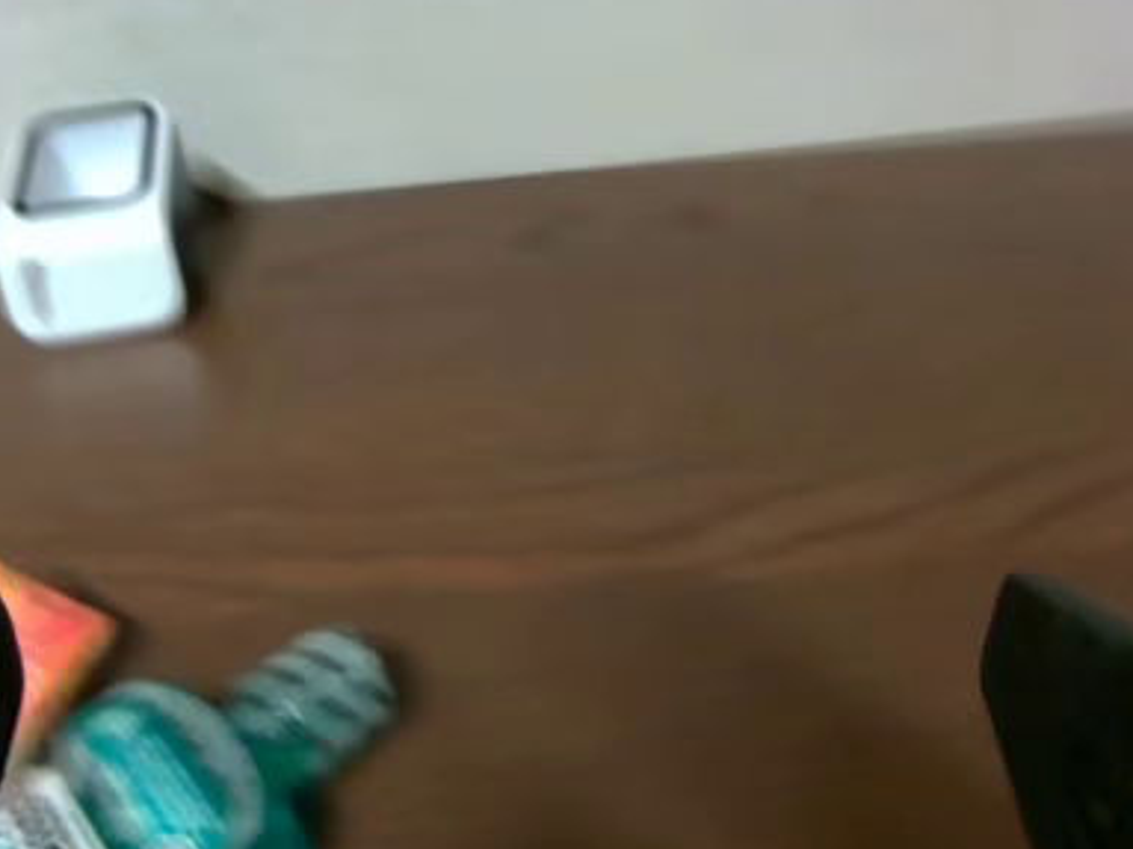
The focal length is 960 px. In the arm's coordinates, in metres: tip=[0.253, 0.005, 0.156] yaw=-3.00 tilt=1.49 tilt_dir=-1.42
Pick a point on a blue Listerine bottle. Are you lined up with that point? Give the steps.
Blue Listerine bottle: pixel (187, 773)
Where the gripper would land, going straight down: below the picture
Gap right in the picture: about -0.089 m
Gap up in the picture: about 0.079 m
Picture right, in the arm's axes = (cos(yaw), sin(yaw)) = (cos(-3.00), sin(-3.00)) = (-0.990, -0.141)
Picture up, in the arm's axes = (-sin(yaw), cos(yaw)) = (0.141, -0.990)
Move = gap right * picture right + gap up * picture up = -0.089 * (-0.990, -0.141) + 0.079 * (0.141, -0.990) = (0.099, -0.066) m
Goal = tip + move = (0.253, 0.005) + (0.099, -0.066) = (0.352, -0.061) m
Length of the move = sqrt(0.099^2 + (-0.066)^2) = 0.119 m
Lined up (within 0.02 m)? 0.119 >= 0.02, so no
